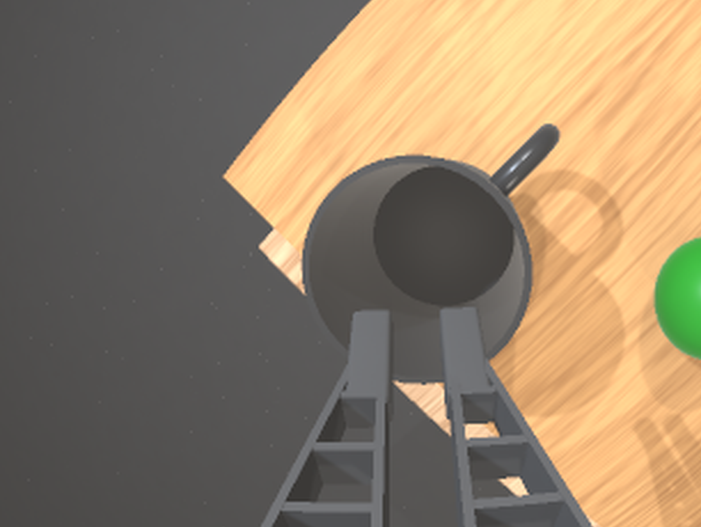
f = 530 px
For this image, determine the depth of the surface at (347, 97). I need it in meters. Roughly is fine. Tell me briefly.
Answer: Maybe 0.3 meters.
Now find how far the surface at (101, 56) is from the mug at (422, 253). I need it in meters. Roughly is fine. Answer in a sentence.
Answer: I get 1.4 meters.
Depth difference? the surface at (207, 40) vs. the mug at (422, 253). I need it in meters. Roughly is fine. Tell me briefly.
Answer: Around 0.9 meters, I think.
